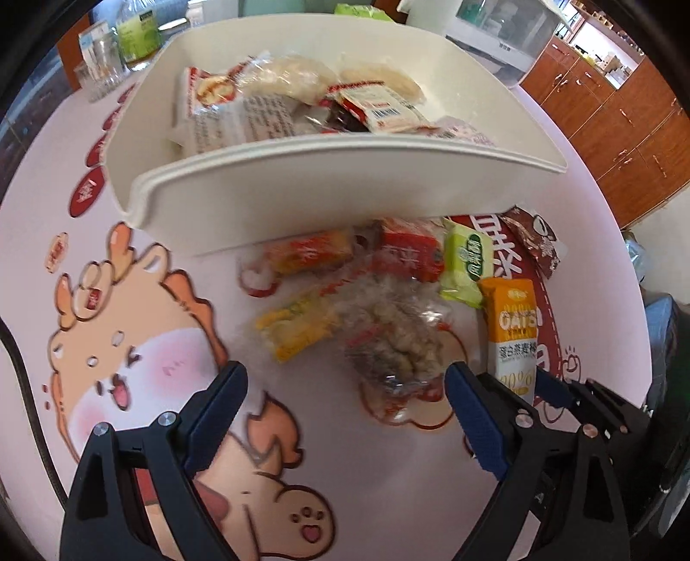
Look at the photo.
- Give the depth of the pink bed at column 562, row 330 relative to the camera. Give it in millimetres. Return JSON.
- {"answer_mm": null}
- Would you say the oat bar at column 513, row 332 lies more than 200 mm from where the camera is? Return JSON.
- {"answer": false}
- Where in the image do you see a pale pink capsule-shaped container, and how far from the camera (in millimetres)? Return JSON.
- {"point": null, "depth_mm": null}
